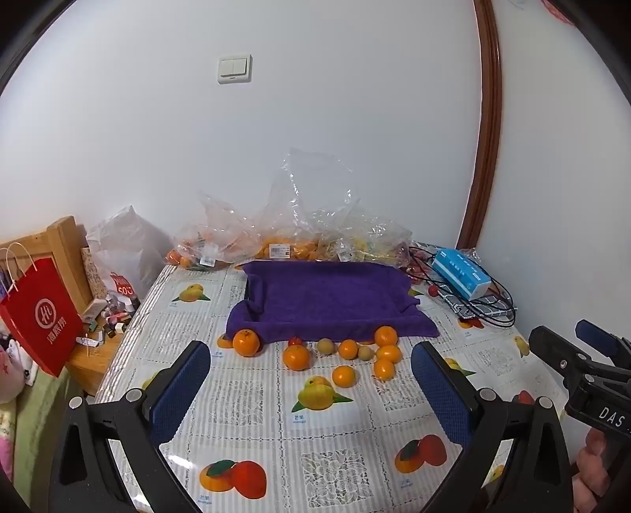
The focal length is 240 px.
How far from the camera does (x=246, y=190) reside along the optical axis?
0.637 m

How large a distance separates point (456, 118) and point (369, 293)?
2.087 feet

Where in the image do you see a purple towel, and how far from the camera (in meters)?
(331, 300), 0.506 meters

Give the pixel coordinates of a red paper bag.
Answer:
[40, 316]

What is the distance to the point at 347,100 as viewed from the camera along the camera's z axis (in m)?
0.526

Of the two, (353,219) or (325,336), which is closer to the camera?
(325,336)

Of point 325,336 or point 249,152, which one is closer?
point 325,336

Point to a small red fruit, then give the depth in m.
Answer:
[433, 290], 0.542 m

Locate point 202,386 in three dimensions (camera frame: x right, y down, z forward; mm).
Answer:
(-161, 167, 306)

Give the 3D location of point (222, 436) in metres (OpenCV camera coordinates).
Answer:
(-0.115, 0.210, 0.247)

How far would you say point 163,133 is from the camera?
1.659 ft

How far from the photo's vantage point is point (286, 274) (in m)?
0.558

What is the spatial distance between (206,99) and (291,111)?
23.7 centimetres

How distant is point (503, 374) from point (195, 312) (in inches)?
24.72

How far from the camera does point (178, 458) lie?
20.4cm

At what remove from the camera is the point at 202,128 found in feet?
1.716

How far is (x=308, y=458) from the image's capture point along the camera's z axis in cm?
23.5

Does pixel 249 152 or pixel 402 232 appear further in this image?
pixel 249 152

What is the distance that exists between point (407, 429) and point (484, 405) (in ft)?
0.926

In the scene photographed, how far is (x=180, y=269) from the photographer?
1.839 feet

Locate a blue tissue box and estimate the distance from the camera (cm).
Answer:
[462,272], 52.4 cm

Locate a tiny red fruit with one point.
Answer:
(295, 340)
